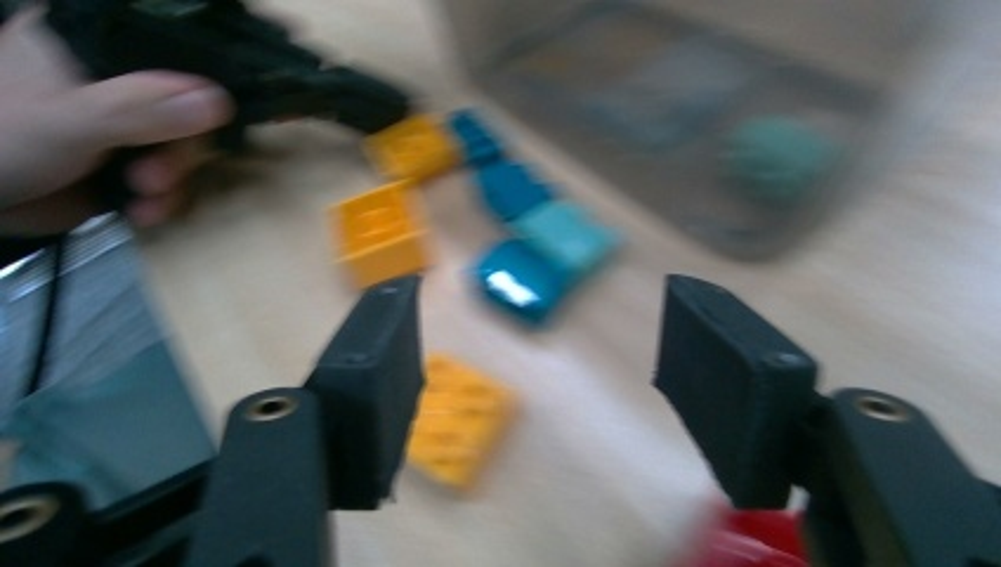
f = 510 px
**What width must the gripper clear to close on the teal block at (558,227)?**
Approximately 32 mm

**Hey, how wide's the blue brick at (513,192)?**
Approximately 22 mm

